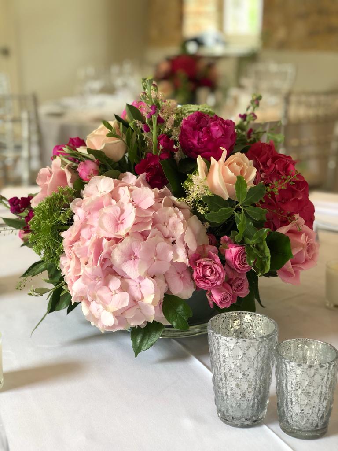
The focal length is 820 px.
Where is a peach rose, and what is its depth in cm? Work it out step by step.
Pixel: (226, 173)
Edges: (200, 176), (256, 170)
Span in the image = √((256 - 200)² + (176 - 170)²) = 56 px
Actual span ≈ 6.8 cm
Distance = focal length × actual span / span in the image = 820 × 6.8 / 56 = 99.6 cm
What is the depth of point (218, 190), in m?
0.978
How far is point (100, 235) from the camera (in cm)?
96.7
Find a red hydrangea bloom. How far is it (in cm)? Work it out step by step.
Pixel: (287, 190)
Edges: (260, 143), (310, 227)
Span in the image = √((310 - 260)² + (227 - 143)²) = 98 px
Actual span ≈ 12.6 cm
Distance = focal length × actual span / span in the image = 820 × 12.6 / 98 = 105.4 cm
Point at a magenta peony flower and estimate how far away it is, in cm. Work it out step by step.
Pixel: (206, 135)
Edges: (179, 134), (236, 137)
Span in the image = √((236 - 179)² + (137 - 134)²) = 57 px
Actual span ≈ 7.0 cm
Distance = focal length × actual span / span in the image = 820 × 7.0 / 57 = 100.7 cm
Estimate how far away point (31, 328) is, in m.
1.147
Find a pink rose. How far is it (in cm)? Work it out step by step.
Pixel: (299, 250)
Edges: (294, 284), (302, 218)
Span in the image = √((302 - 294)² + (284 - 218)²) = 66 px
Actual span ≈ 8.4 cm
Distance = focal length × actual span / span in the image = 820 × 8.4 / 66 = 104.4 cm
